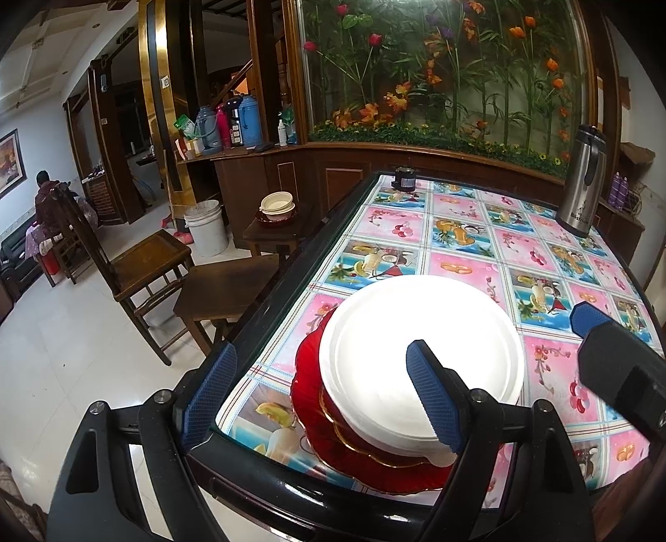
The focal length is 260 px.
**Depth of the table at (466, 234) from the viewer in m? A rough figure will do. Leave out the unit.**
0.45

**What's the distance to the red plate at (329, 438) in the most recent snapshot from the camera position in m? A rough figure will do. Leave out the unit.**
0.16

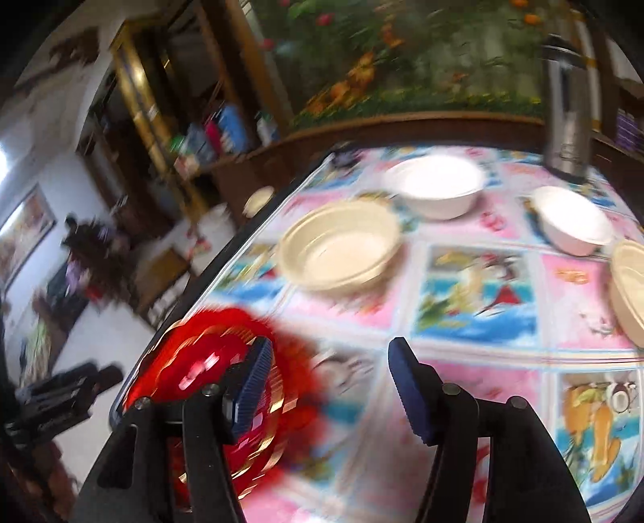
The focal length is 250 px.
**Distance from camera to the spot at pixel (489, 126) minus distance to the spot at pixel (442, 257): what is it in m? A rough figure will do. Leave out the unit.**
0.58

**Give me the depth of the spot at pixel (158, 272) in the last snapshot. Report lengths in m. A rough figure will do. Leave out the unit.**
1.11

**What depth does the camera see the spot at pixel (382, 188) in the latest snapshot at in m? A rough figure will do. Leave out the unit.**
0.42

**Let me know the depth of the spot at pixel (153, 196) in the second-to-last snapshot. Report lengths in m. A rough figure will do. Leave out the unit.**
3.31

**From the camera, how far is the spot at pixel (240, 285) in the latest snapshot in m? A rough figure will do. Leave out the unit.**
0.34

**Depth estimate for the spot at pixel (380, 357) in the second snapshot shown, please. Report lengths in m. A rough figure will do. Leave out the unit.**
0.20

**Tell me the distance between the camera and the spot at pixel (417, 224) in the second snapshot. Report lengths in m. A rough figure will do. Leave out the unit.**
0.32

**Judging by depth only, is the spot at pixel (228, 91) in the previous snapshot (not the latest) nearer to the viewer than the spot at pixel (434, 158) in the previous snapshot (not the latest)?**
no

